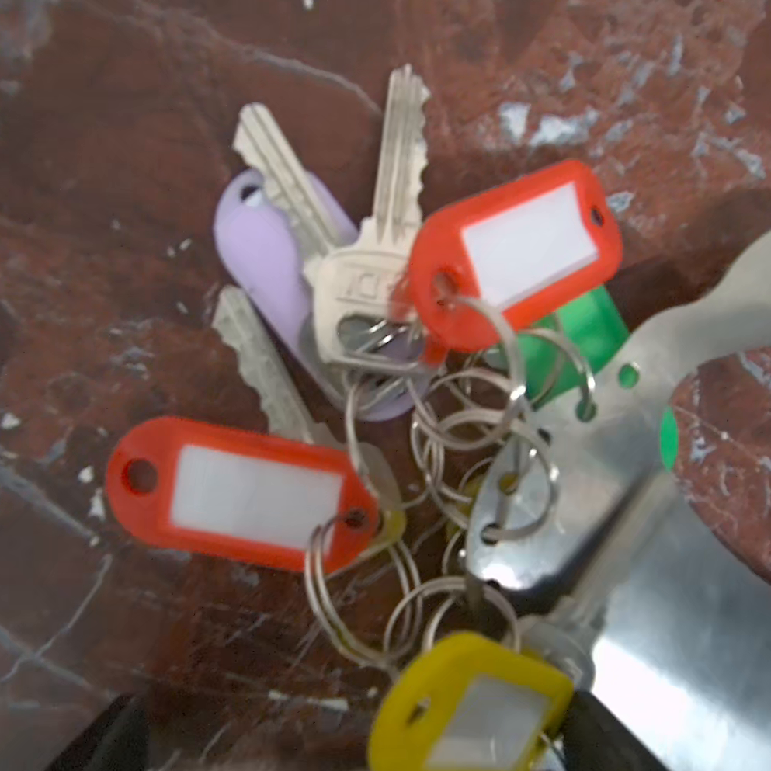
Question: Seen from the camera, does reaching the red tag at pixel (209, 490) from its right put the hand between the yellow tag at pixel (473, 706) and the red tag at pixel (209, 490)?
Answer: yes

Question: Which of the yellow tag at pixel (473, 706) or the red tag at pixel (209, 490) would a right-to-left scan of the image pass over first?
Answer: the yellow tag

